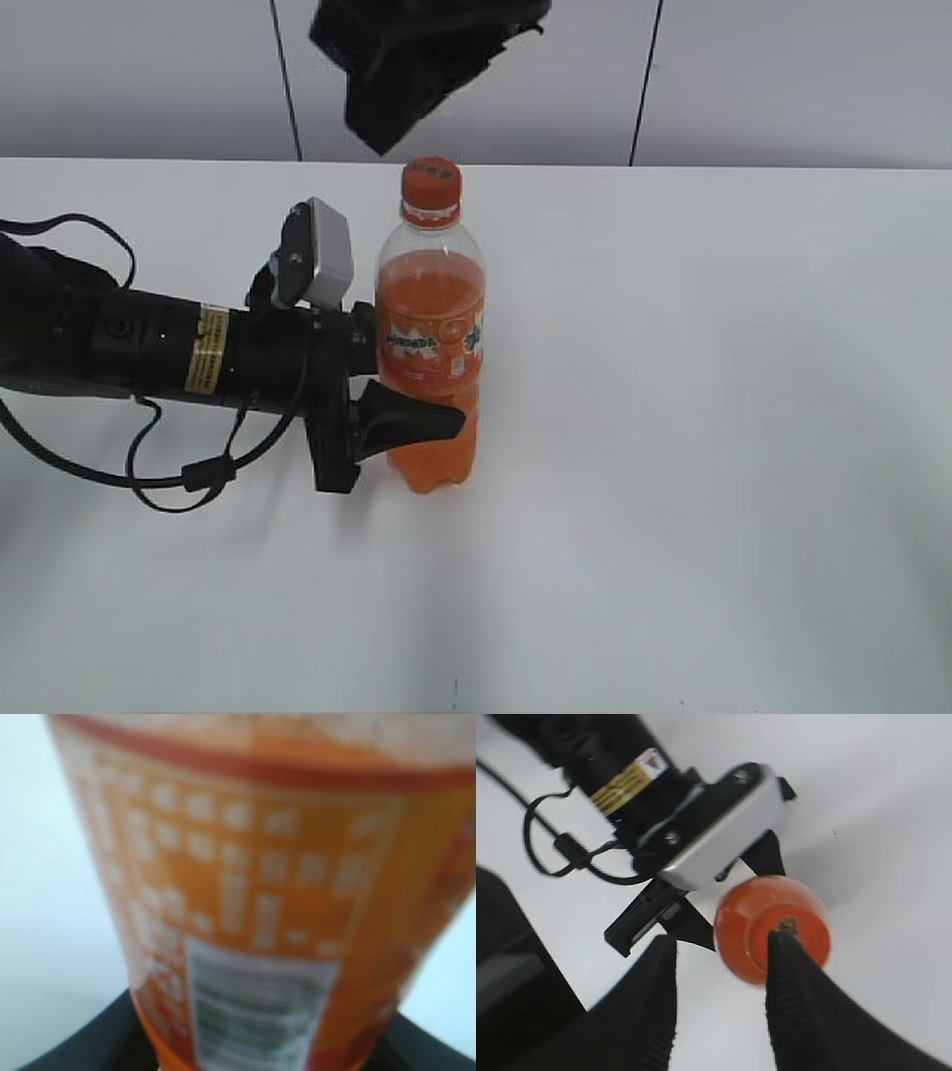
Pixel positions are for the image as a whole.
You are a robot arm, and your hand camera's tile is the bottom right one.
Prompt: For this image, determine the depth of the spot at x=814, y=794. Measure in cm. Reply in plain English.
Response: It's roughly 41.2 cm from the lens.

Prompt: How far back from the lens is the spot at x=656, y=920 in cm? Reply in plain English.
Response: About 30.1 cm from the camera.

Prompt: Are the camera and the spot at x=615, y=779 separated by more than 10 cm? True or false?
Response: true

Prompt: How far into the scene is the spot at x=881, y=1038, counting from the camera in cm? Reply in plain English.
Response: That's 7.2 cm.

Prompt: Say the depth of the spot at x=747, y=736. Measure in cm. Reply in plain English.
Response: Its depth is about 41.9 cm.

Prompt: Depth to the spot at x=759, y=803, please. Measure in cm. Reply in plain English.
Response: Roughly 21.4 cm from the viewpoint.

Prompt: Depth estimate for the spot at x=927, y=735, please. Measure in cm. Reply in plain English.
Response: Roughly 40.8 cm.

